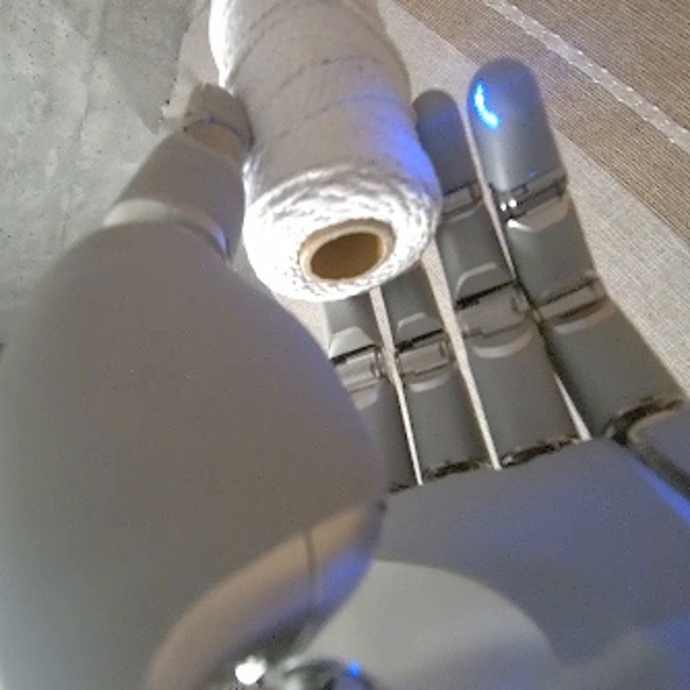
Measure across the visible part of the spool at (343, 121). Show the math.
Physical size ≈ 4.0 cm
Edge pixels: (255, 137), (412, 110)
Apparent size = √((412 - 255)² + (137 - 110)²) = 159 px
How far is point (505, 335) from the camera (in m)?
0.108
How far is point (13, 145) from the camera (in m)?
0.914
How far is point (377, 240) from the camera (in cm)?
11.6
